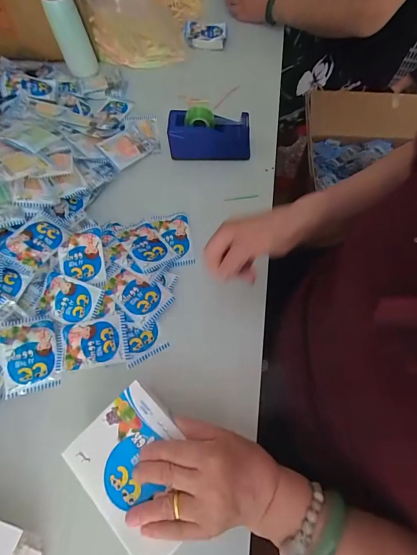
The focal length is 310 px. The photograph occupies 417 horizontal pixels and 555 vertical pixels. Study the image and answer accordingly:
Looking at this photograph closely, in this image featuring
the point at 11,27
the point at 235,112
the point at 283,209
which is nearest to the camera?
the point at 283,209

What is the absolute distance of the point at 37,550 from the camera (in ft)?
1.148

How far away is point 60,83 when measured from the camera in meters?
0.646

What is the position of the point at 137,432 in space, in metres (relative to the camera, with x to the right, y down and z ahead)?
(-0.076, 0.166, 0.338)

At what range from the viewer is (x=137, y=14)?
63.6 cm

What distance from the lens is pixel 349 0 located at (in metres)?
0.643

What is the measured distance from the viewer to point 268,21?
0.738m

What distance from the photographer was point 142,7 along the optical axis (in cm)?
62.0

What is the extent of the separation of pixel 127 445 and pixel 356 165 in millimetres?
749

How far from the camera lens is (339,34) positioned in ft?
2.323

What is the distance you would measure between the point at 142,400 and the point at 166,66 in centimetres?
72.4

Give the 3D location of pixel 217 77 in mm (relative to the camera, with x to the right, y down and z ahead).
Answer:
(24, -526, 780)

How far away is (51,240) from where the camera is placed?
474mm

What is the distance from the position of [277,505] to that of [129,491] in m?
0.146

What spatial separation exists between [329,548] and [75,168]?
586 mm

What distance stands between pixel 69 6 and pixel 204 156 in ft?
1.317

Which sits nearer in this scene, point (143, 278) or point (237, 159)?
point (143, 278)

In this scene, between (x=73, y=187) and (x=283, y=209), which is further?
(x=73, y=187)

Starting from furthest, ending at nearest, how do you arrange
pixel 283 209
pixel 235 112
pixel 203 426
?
1. pixel 235 112
2. pixel 283 209
3. pixel 203 426

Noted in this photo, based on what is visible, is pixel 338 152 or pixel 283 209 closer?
pixel 283 209

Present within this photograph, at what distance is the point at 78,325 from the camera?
0.446m

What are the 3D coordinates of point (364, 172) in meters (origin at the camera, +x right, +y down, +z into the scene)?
(0.200, -0.135, 0.382)

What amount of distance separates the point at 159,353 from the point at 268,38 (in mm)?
834
